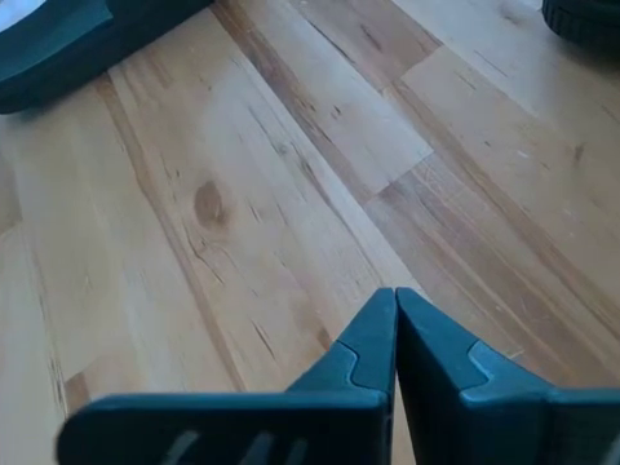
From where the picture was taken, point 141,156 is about 0.274 meters away.
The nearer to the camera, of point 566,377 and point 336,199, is point 566,377.
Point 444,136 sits 0.194 meters from the camera.
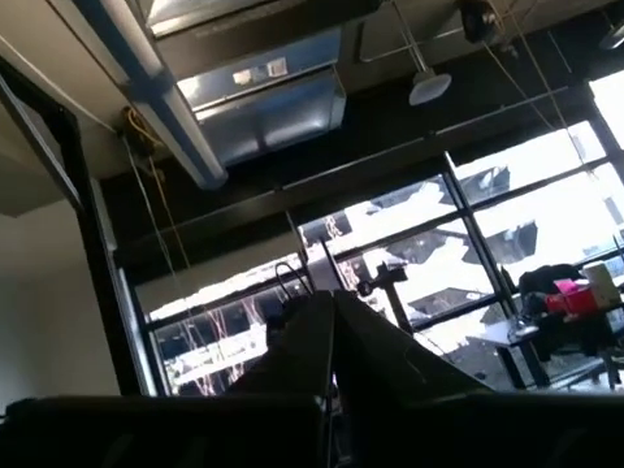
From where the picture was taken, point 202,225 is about 3.847 meters away.
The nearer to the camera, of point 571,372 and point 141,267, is point 571,372.
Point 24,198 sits 3.672 meters from the camera.
